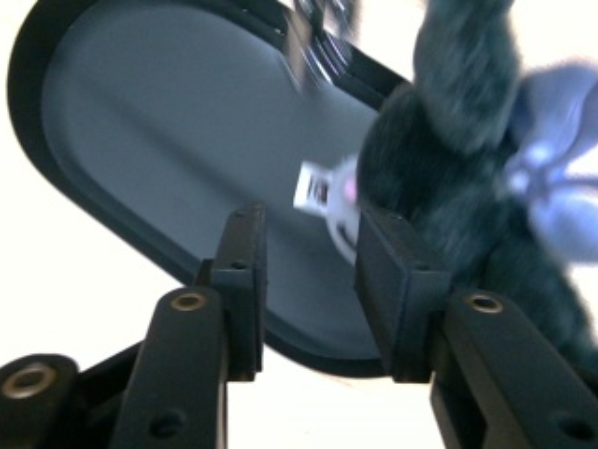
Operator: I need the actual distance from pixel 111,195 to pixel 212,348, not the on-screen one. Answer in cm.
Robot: Best guess: 21.6 cm.
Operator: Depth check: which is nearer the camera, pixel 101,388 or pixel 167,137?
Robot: Pixel 101,388, by the look of it.
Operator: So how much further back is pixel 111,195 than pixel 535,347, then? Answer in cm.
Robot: Looks like 18.3 cm.
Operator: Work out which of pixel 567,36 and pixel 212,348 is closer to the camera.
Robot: Pixel 212,348 is the nearer one.
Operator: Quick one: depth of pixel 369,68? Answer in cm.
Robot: 24.2 cm, roughly.
